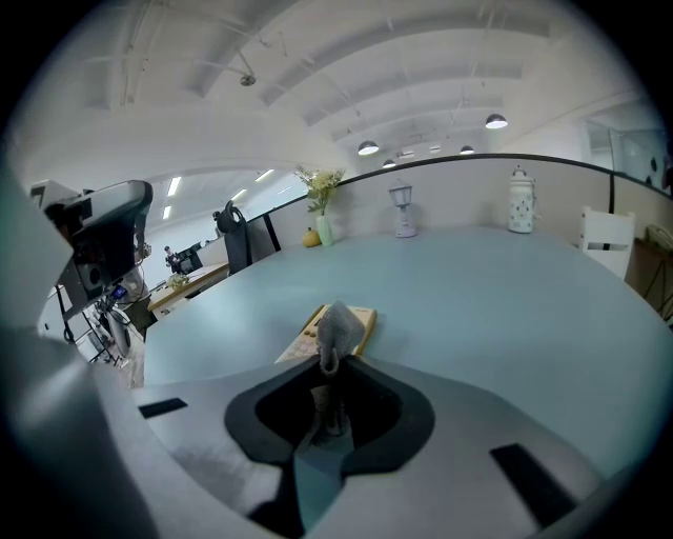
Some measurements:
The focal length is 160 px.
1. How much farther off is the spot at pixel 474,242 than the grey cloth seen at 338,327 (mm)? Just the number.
225
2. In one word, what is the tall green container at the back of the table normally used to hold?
Flowers
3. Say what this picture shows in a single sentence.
A robot gripper holds a grey cloth over a pale blue-green table that has a vase, a lantern-shaped item and a bottle near its far edge, in a white-ceilinged room.
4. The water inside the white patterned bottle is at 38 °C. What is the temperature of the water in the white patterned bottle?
The water in the bottle is at 38 °C.
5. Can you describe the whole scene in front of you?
My gripper is holding a piece of grey cloth above a large pale blue-green table, with a light yellowish, flat object lying just beyond it. Towards the back of the table are a vase of flowers, a small yellow object, a lantern-shaped item and a white patterned bottle, in front of a low partition. Around the table are a white chair and some dark equipment, in a bright room with a white ceiling and hanging lamps.
